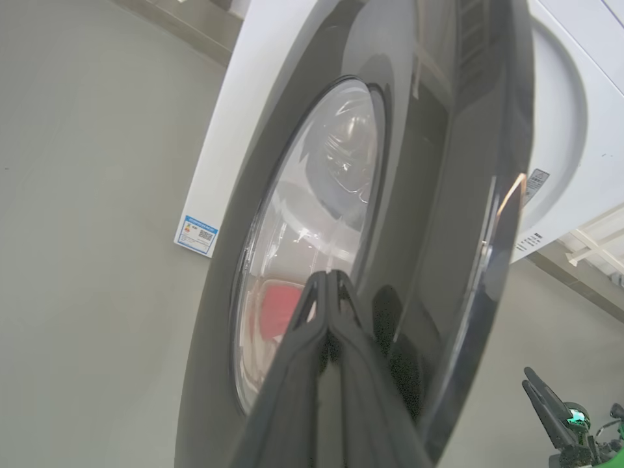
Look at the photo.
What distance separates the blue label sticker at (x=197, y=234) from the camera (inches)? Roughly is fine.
29 in

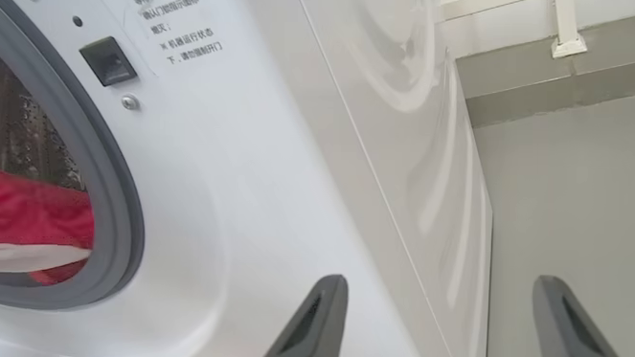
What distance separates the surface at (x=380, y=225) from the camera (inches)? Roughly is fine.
12 in

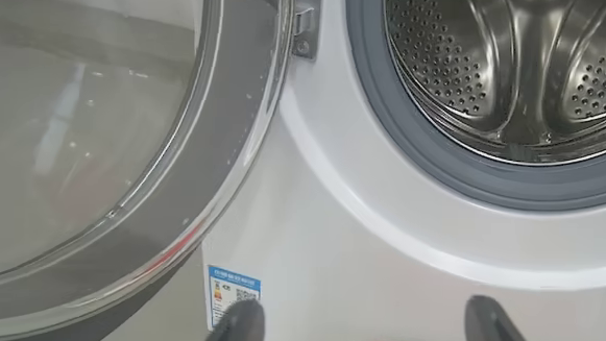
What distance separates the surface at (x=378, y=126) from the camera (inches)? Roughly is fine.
19 in

